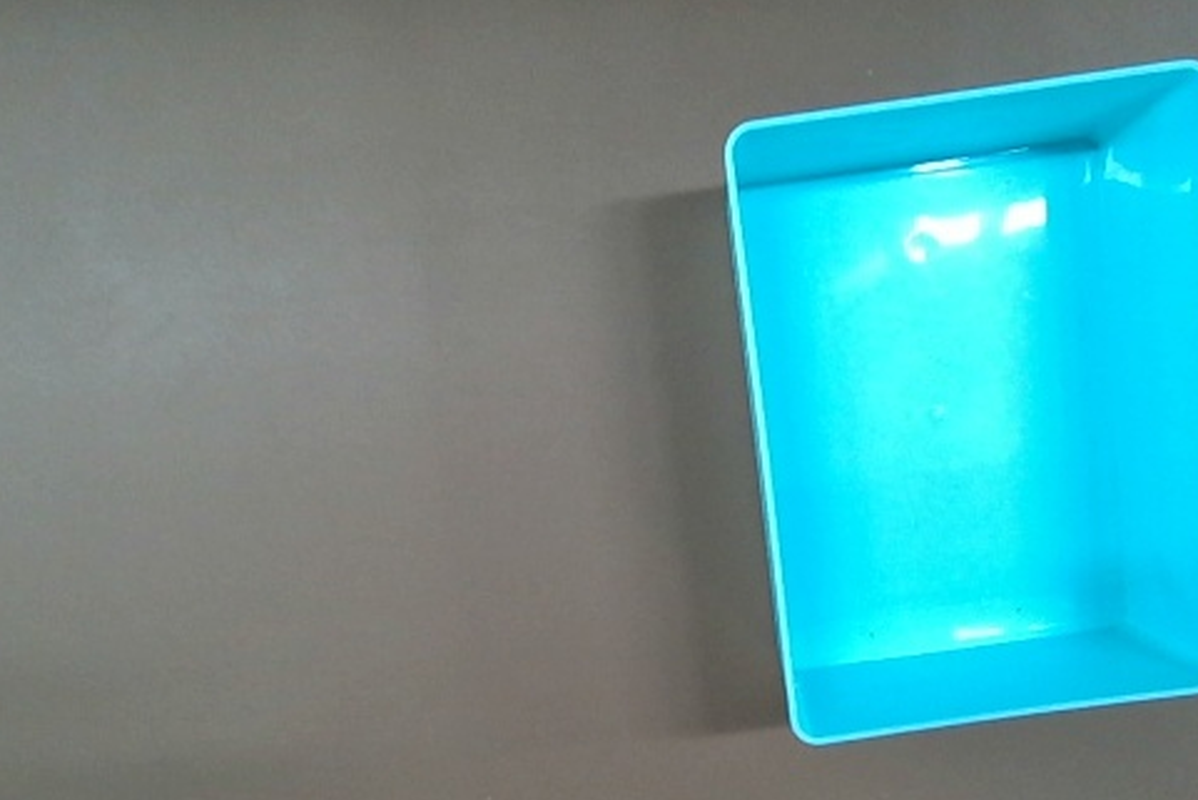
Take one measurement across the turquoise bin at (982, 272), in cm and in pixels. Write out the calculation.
Actual size ≈ 32.1 cm
Edges: (966, 93), (1038, 712)
Size in the image = √((1038 - 966)² + (712 - 93)²) = 623 px
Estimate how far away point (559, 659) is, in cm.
61.3
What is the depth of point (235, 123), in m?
0.561
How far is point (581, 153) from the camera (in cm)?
56.3
